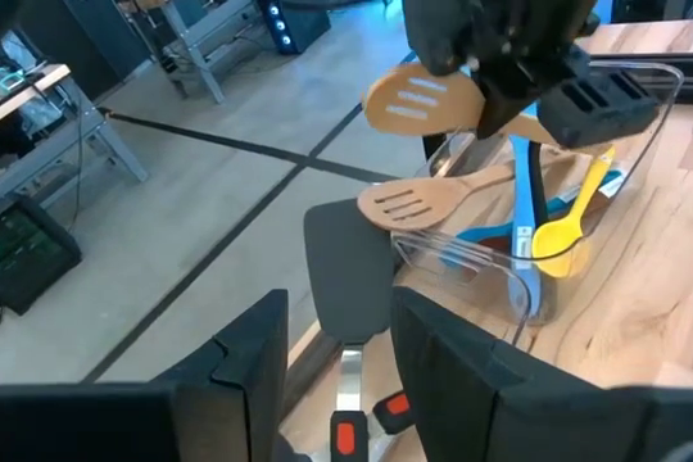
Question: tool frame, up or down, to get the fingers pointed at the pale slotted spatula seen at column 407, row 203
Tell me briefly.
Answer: Move down.

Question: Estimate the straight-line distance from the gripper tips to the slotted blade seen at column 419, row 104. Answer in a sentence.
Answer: From the fingertips, the distance to the slotted blade seen at column 419, row 104 comes to 223 millimetres.

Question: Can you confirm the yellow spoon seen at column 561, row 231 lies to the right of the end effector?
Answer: yes

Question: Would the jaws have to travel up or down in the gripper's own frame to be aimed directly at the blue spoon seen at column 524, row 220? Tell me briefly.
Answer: It's down in the gripper's frame.

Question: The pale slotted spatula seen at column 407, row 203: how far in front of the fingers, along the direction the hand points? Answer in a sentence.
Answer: Along the gripper's pointing direction, the pale slotted spatula seen at column 407, row 203 lies ahead of the fingertips by 241 millimetres.

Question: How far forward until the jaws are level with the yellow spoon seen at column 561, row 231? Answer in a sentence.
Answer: Moving straight along its axis, the tool tip reaches the level of the yellow spoon seen at column 561, row 231 after 240 millimetres.

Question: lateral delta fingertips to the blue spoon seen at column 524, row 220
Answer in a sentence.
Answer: Seen from the wrist camera, the blue spoon seen at column 524, row 220 is offset from the fingertips by 188 millimetres to the right.

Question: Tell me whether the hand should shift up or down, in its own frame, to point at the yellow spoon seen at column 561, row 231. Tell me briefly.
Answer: You'd move down.

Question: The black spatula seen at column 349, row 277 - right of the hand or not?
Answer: yes

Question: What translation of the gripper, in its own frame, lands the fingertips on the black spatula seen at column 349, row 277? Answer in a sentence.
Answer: It's 26 millimetres to the right, 98 millimetres down and 221 millimetres forward.

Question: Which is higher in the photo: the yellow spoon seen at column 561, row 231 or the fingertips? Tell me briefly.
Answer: In the photo, the yellow spoon seen at column 561, row 231 appears higher than the fingertips.

